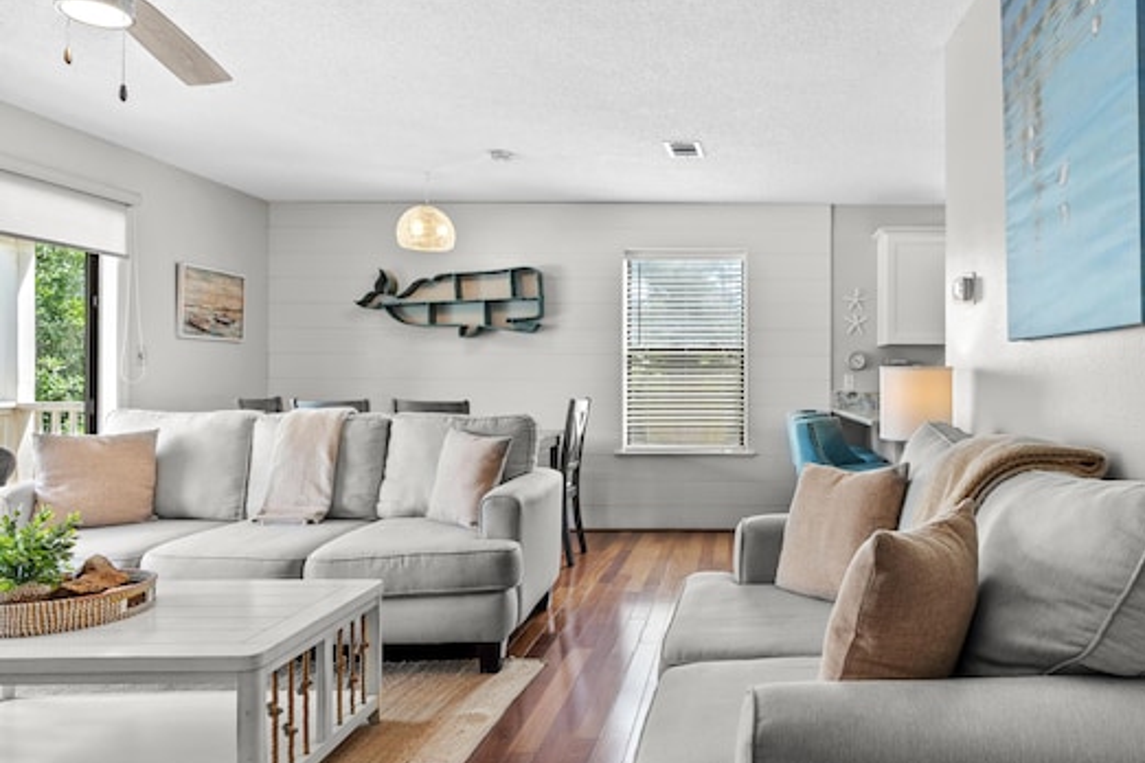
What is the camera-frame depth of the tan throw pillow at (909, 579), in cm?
142.0
